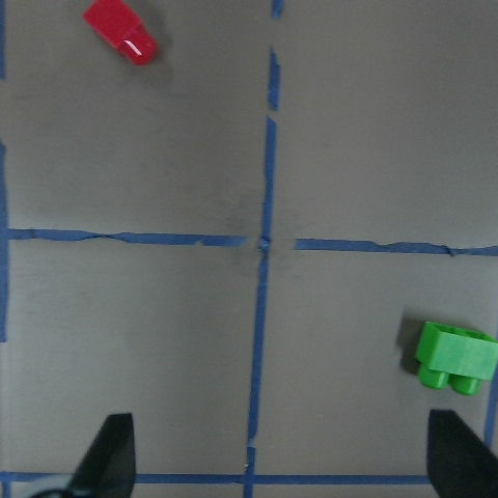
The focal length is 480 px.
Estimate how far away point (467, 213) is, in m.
0.45
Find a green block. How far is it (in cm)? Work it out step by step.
Pixel: (459, 357)
Edge pixels: (418, 351), (495, 369)
Apparent size = sqrt((495 - 418)^2 + (369 - 351)^2) = 79 px
Physical size: about 7.0 cm
Depth = focal length * physical size / apparent size = 480 * 7.0 / 79 = 42.5 cm
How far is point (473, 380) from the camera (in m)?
0.45
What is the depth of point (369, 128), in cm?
43.6
